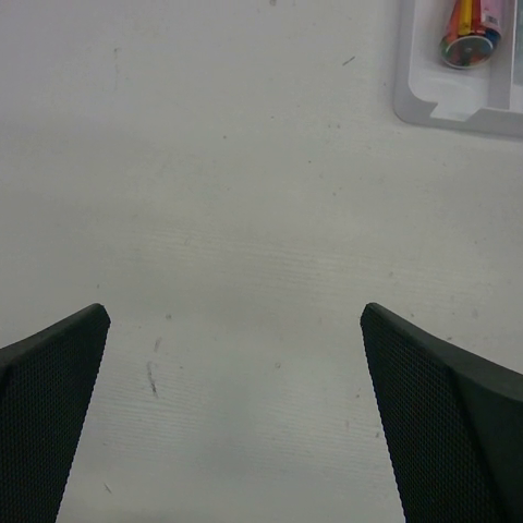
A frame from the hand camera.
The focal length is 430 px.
Prompt: Is the gripper going to be short of the yellow marker near [465, 26] even after moving 40 centimetres in the direction it points? True or false?
Response: False.

Prompt: The yellow marker near [465, 26], left or right of the fingertips, and how much?
Response: 16.9 centimetres right.

